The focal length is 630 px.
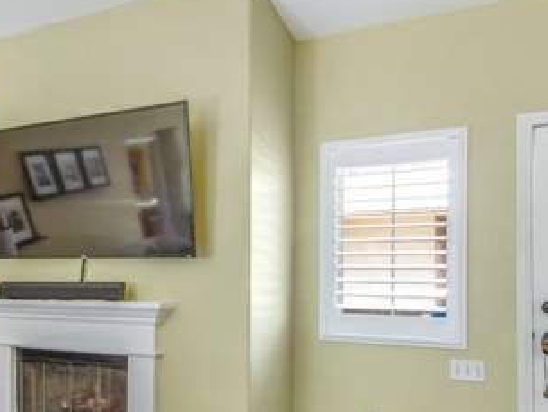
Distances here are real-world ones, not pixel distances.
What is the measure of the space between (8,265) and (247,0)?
2337 mm

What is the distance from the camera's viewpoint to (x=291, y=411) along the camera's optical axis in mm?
3886

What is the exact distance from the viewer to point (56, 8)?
396cm

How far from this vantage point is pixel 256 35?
3585 millimetres

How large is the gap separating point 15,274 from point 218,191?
1653 mm

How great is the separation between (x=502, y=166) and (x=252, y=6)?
1.57m

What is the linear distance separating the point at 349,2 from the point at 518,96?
3.36 feet

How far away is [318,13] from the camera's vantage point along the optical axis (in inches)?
153

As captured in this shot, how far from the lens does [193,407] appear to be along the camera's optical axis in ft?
11.4

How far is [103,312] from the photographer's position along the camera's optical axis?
3.62m

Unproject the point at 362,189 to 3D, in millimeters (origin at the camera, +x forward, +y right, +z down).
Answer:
(3891, 478, -80)

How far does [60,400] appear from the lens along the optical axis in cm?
381

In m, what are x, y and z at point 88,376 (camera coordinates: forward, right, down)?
(3.75, -1.17, 1.08)

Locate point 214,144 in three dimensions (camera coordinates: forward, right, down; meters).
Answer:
(3.58, -0.36, -0.34)

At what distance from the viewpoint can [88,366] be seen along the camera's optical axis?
3.75 metres

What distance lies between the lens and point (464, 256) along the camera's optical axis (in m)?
3.65

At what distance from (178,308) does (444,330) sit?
57.8 inches

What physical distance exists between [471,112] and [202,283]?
1.72 m
